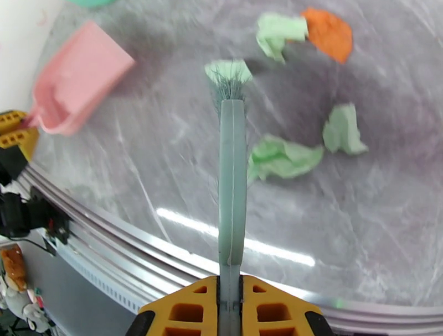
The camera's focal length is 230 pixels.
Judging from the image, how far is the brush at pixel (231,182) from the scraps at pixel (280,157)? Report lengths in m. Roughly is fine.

Close to 0.17 meters.

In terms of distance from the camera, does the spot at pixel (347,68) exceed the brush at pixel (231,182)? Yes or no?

yes

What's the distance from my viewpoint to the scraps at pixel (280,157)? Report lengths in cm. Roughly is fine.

I'd estimate 24 centimeters.

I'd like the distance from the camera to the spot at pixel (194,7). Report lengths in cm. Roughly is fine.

Roughly 28 centimeters from the viewpoint.

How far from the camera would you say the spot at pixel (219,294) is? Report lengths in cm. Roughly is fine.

Somewhere near 8 centimeters.

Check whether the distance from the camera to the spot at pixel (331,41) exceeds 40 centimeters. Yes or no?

no

